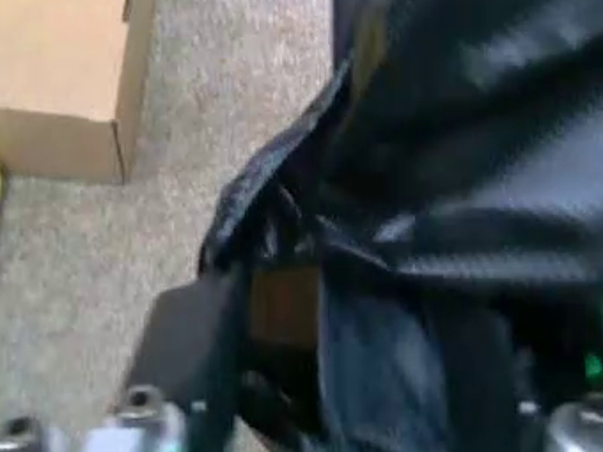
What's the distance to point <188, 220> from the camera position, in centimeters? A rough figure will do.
42 cm
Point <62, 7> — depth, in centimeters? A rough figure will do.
41 cm
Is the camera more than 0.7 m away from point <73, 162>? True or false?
false
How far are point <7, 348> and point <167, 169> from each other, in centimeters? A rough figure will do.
15 cm
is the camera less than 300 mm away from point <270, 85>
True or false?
false
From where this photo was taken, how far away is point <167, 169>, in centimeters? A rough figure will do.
44 cm
